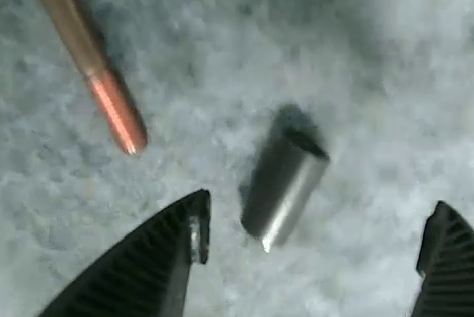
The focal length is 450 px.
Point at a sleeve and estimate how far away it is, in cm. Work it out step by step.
Location: (284, 185)
Edge pixels: (253, 236), (307, 136)
Apparent span = √((307 − 253)² + (236 − 136)²) = 114 px
Physical span ≈ 3.8 cm
Depth = focal length × physical span ÷ apparent span = 450 × 3.8 ÷ 114 = 15.0 cm
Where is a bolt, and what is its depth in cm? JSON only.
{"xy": [71, 29], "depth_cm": 13.2}
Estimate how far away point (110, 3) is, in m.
0.136
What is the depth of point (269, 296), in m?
0.164
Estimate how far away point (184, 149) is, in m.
0.149
